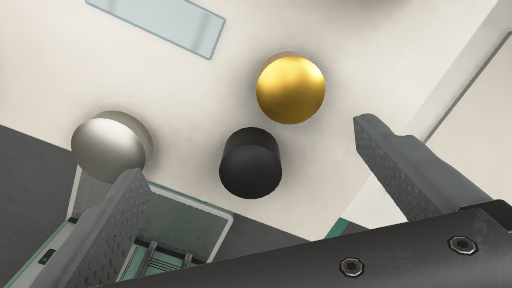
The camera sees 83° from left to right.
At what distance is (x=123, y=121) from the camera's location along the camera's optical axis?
0.556ft

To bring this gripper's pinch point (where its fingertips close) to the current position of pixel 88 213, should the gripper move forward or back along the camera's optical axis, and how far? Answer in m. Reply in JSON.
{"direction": "back", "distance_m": 0.031}

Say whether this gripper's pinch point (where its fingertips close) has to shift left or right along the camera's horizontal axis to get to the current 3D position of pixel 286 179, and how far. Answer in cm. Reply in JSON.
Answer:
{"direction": "right", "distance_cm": 2.5}

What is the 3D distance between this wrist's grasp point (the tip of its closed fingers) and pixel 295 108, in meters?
0.036

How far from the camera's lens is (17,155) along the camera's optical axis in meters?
1.166

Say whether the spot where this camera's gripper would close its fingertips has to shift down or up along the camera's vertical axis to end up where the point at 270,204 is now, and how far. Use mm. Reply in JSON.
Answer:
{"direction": "down", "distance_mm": 35}

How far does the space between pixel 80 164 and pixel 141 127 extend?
1.68 inches

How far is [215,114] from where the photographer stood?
0.585 feet

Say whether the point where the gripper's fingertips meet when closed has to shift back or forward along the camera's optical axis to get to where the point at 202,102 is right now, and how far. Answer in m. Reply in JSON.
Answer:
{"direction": "forward", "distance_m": 0.023}

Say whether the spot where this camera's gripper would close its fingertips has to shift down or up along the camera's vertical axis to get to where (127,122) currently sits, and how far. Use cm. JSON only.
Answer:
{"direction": "up", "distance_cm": 2.0}

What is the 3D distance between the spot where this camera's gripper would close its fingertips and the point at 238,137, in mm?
22

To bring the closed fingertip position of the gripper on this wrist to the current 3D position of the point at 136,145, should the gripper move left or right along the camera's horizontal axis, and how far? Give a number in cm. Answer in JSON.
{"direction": "left", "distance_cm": 6.6}

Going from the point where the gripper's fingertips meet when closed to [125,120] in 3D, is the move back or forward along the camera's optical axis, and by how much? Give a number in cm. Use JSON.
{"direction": "forward", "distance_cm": 1.9}

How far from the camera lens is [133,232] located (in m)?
0.132

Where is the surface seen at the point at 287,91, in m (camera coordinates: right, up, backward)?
(0.016, 0.027, -0.150)

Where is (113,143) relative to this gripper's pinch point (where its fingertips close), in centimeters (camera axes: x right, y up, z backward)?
(-7.9, 0.8, -1.7)

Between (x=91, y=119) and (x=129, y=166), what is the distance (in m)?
0.034

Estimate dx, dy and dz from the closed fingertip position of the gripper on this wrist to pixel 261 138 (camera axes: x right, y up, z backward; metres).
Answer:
(0.007, 0.011, -0.016)

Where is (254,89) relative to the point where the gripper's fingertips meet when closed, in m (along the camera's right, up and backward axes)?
(0.003, 0.040, -0.019)

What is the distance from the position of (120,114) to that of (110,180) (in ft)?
0.137
